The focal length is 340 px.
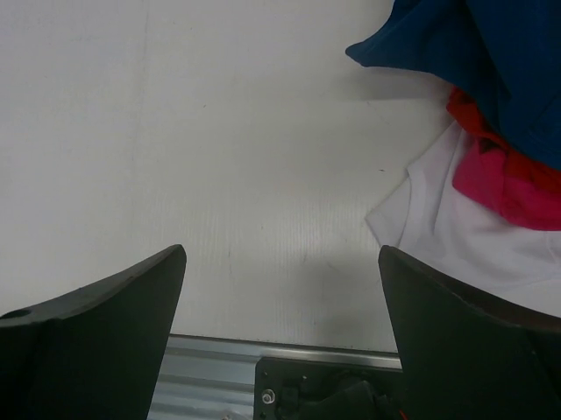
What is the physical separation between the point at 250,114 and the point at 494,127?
0.24m

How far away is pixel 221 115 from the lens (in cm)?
38.9

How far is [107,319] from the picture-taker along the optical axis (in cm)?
8.6

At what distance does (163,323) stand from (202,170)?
0.917 feet

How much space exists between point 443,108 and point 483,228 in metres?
0.13

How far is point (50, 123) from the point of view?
0.43 meters

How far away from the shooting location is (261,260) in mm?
365

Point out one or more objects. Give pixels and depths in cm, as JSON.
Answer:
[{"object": "red t-shirt", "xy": [471, 110], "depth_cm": 28.9}, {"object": "white t-shirt", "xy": [460, 241], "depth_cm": 32.2}, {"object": "pink t-shirt", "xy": [518, 191], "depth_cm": 29.2}]

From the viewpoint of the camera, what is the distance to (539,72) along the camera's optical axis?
21.8 cm

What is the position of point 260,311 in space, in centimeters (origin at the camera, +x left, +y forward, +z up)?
(2.2, 36.2, -10.2)

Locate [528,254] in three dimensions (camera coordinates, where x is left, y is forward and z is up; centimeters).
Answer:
(-22.7, 31.1, -3.6)

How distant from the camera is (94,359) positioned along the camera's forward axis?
81mm

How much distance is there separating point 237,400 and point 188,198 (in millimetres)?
224

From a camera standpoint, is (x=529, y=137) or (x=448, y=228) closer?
(x=529, y=137)

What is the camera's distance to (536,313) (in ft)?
0.25

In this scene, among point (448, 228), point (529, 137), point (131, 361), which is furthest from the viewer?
point (448, 228)

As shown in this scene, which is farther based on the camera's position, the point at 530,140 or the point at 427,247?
the point at 427,247

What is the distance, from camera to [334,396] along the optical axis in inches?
8.99
